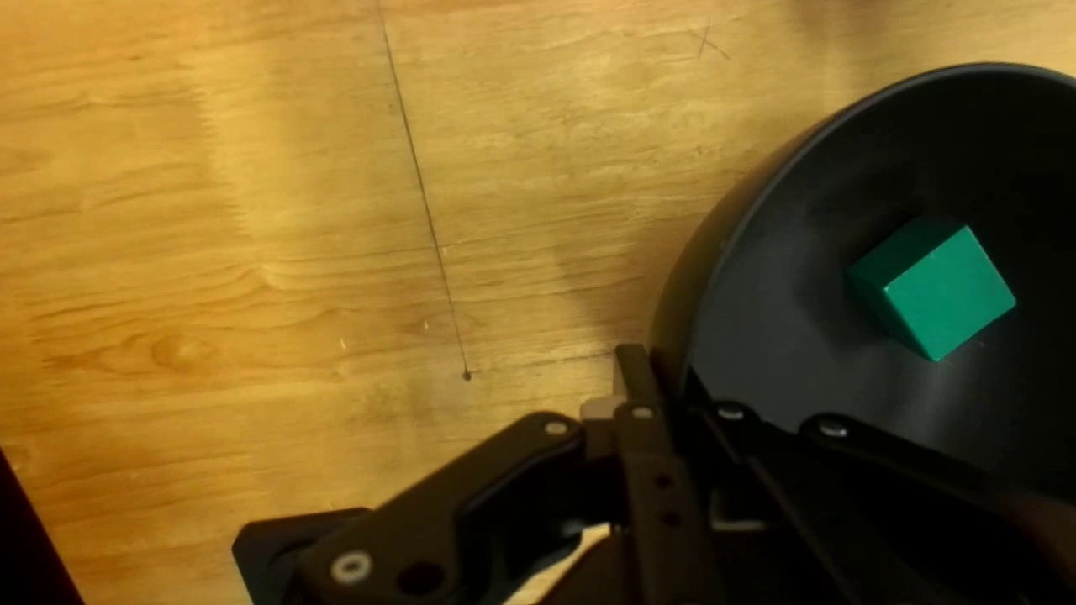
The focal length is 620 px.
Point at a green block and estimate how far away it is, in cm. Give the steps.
Location: (950, 295)
Opposite edges: (893, 233), (969, 338)
Size in the image = sqrt((969 - 893)**2 + (338 - 233)**2) = 130 px
Actual size ~ 4.0 cm
Depth = focal length * actual size / size in the image = 620 * 4.0 / 130 = 19.1 cm
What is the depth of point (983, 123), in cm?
16.7
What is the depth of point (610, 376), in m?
0.278
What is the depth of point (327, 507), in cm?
29.8
